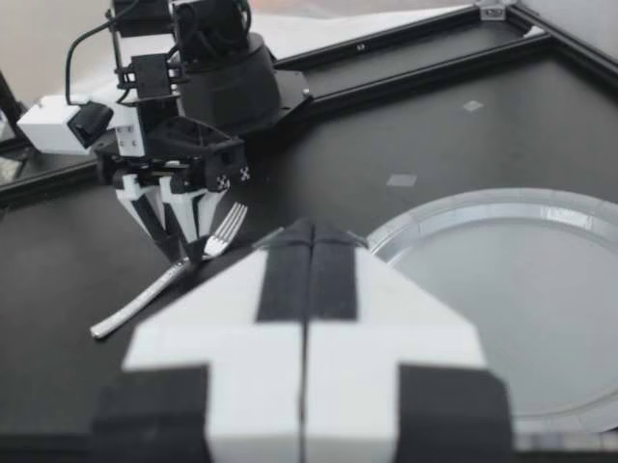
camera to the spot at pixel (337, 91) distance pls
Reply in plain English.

It's about 0.826m away.

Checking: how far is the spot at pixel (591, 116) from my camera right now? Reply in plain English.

Estimated at 0.662m.

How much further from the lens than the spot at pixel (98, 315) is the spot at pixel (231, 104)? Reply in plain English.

Close to 0.209m.

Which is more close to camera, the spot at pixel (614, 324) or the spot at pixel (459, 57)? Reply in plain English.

The spot at pixel (614, 324) is in front.

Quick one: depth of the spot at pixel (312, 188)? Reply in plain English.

I'd estimate 0.665m.

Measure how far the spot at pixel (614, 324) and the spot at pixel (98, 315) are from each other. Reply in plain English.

Roughly 0.428m in a straight line.

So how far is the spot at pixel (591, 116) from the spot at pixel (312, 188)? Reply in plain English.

It comes to 0.311m.

